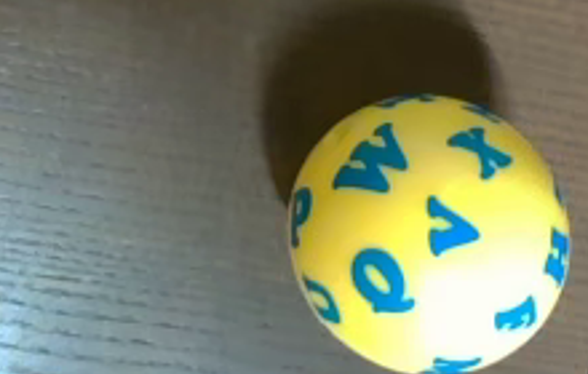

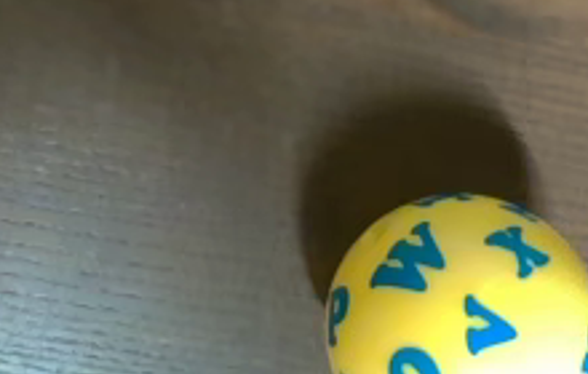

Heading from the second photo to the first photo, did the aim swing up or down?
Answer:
down
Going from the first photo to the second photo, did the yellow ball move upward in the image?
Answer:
no
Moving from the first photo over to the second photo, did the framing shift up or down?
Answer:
up
